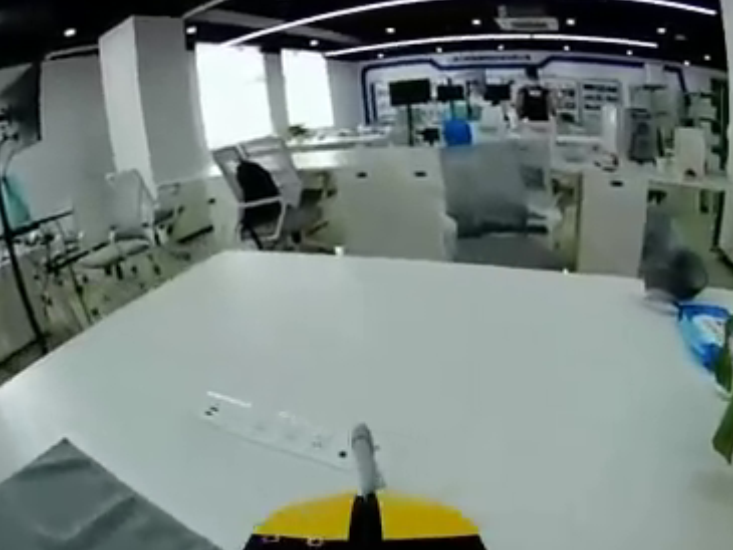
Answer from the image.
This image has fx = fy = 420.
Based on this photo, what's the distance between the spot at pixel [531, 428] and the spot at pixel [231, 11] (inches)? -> ~234.5 in
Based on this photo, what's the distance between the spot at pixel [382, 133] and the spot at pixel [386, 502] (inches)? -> ~248.1 in
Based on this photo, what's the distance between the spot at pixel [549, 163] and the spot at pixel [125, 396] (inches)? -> ~92.8 in
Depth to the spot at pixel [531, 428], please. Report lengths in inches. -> ~17.4 in
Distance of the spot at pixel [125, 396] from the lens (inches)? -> ~22.0 in
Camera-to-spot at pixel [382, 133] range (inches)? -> ~236.8 in
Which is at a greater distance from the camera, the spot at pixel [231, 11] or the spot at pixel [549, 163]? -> the spot at pixel [231, 11]
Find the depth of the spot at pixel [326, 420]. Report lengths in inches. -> ~19.5 in
